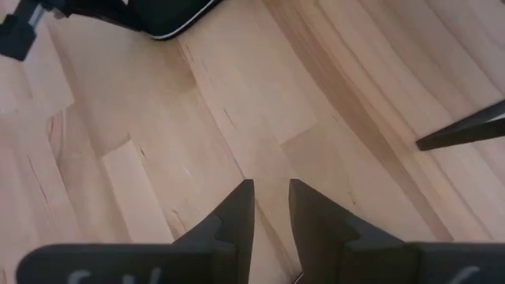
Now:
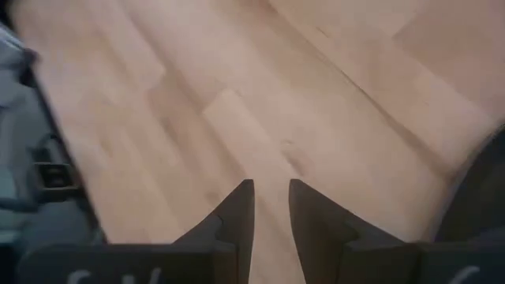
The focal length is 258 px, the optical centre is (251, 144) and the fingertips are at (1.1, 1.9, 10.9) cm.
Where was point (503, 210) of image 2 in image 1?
out of view
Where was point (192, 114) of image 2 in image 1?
[91, 157]
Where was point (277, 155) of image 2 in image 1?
[160, 221]
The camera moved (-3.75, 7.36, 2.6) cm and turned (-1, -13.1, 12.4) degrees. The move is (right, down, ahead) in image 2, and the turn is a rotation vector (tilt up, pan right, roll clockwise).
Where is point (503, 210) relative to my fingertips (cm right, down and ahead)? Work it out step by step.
Match in image 1: out of view, so can't triangulate
Estimated depth ≈ 16.3 cm
Right of the camera ≈ 16.2 cm
Down from the camera ≈ 4.2 cm
From the fingertips = (right, down, depth) - fingertips = (16.2, 4.2, 16.3) - (1.1, 1.9, 10.9) = (15.1, 2.3, 5.4) cm
Is that point where the fingertips would close? no
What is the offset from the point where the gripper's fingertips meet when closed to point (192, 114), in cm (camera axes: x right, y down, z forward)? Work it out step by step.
Match in image 1: (91, 157)
Lens distortion: small
Without the rotation = (91, 157) rotated by (1, 13.1, -12.4) degrees = (169, 176)
Disparity in y = 176 - 114 = 62 px
Pixels from centre = 176 - 144 = 32 px
Depth = (focal length × move down - pixels from centre × move ahead) / disparity = (258 × 7.36 - 32 × 2.6) / 62 = (1898.88 - 83.2) / 62 = 1815.68 / 62 = 29.3 cm
Right of the camera = (x - centre x) × depth / focal length = (192 - 251) × 29.3 / 258 = -6.7 cm
Down from the camera = (y - centre y) × depth / focal length = (114 - 144) × 29.3 / 258 = -3.4 cm
From the fingertips = (right, down, depth) - fingertips = (-6.7, -3.4, 29.3) - (1.1, 1.9, 10.9) = (-7.8, -5.3, 18.4) cm
Is that point where the fingertips would close? no
